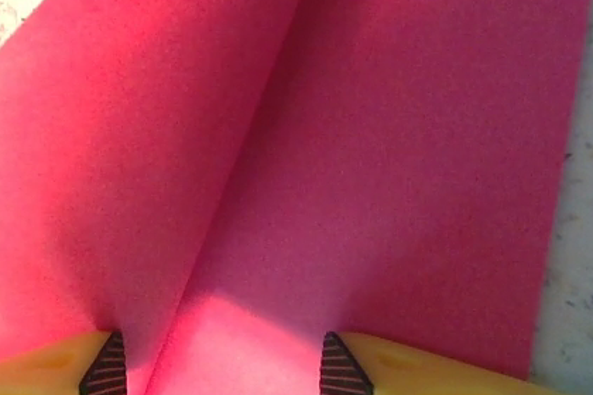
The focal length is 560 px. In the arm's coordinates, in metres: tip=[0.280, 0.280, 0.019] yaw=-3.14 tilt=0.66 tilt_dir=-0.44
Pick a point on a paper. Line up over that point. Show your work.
Paper: pixel (98, 172)
Spot straight below the gripper: (244, 341)
Offset right in the image ≈ -0.014 m
Offset up in the image ≈ 0.033 m
Image right, in the arm's axes = (cos(yaw), sin(yaw)) = (cos(-3.14), sin(-3.14)) = (-1.000, -0.002)
Image up, in the arm's axes = (-sin(yaw), cos(yaw)) = (0.002, -1.000)
Move = offset right × image right + offset up × image up = -0.014 × (-1.000, -0.002) + 0.033 × (0.002, -1.000) = (0.014, -0.033) m
Target = tip + move = (0.280, 0.280) + (0.014, -0.033) = (0.294, 0.247) m
Length of the move = √(0.014² + (-0.033)²) = 0.036 m
Lined up to begin with (within 0.02 m)? 0.036 ≥ 0.02, so no
